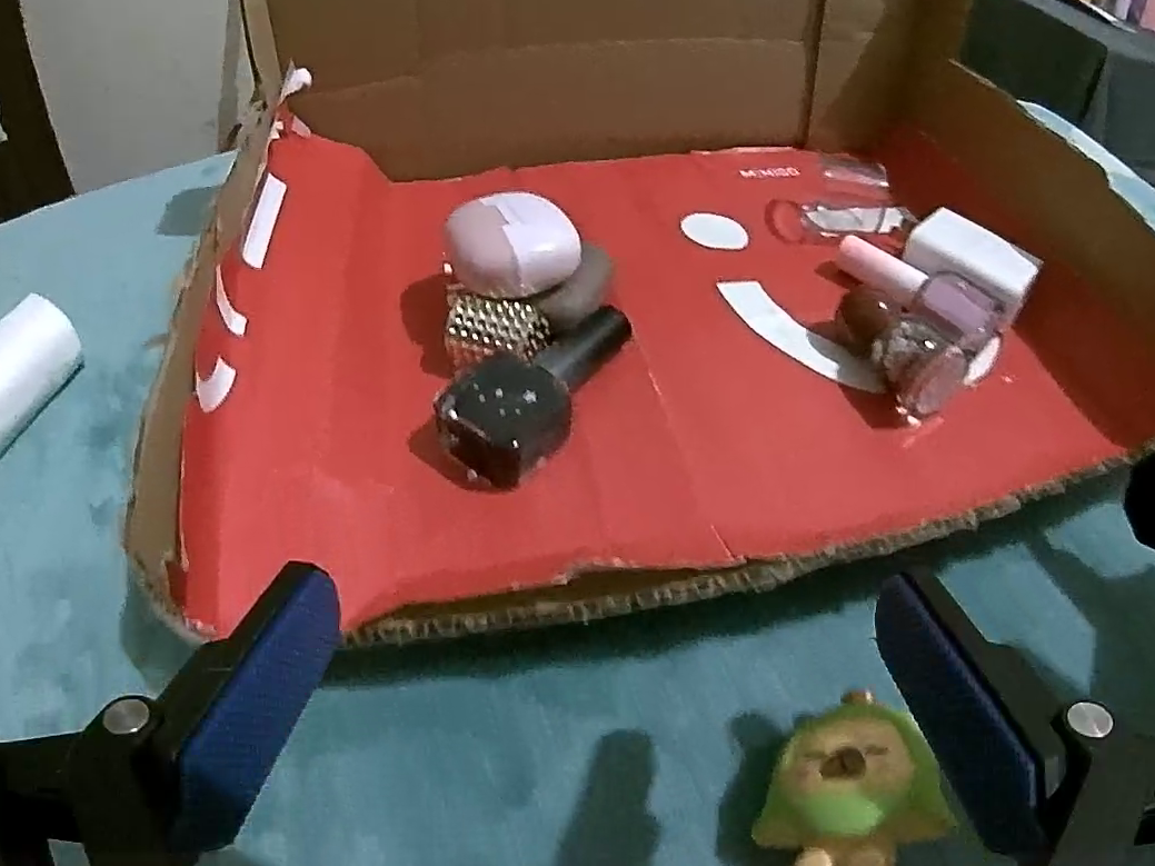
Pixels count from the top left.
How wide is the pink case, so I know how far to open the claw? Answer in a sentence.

It's about 47 millimetres across.

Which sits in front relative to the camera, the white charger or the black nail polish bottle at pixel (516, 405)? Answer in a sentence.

The black nail polish bottle is in front.

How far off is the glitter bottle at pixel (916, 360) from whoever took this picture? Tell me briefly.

Depth: 218 millimetres.

